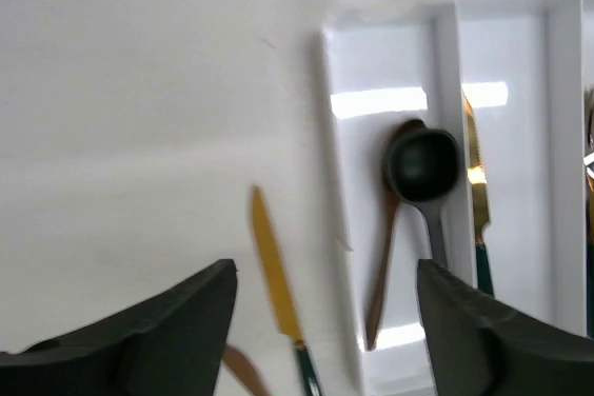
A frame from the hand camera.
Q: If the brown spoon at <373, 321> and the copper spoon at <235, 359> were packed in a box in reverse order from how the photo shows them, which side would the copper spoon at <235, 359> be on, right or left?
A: right
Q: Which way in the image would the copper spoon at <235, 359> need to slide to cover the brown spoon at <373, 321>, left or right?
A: right
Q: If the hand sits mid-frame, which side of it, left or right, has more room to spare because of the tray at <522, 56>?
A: left
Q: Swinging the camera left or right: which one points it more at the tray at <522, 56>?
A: right
